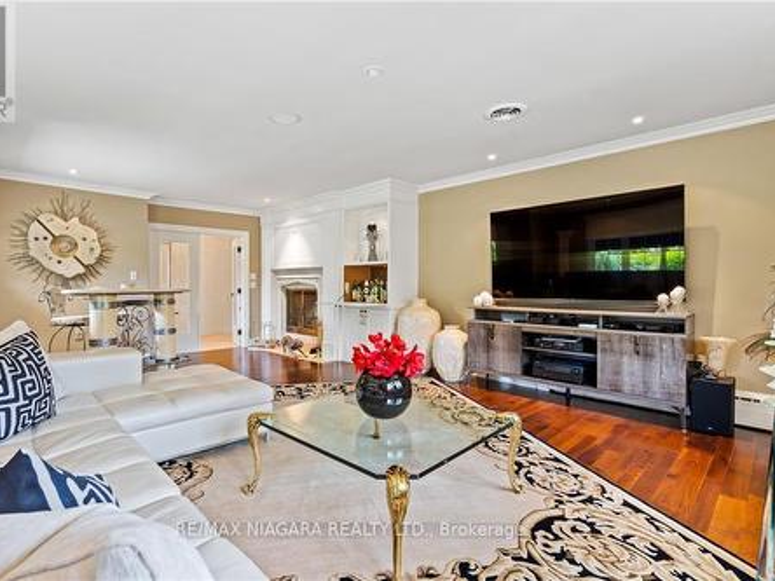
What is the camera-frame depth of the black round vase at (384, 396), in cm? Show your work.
Edge pixels: (356, 396), (412, 396)
Actual span parallel to the image plane ≈ 28.8 cm
Span in pixels = 412 - 356 = 56 px
Focal length ≈ 410 px
Distance = focal length · actual span / span in pixels = 410 · 28.8 / 56 = 210.9 cm
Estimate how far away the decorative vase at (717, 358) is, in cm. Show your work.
Edge pixels: (719, 336), (719, 375)
Actual span parallel to the image plane ≈ 30.2 cm
Span in pixels = 375 - 336 = 39 px
Distance = focal length · actual span / span in pixels = 410 · 30.2 / 39 = 317.5 cm
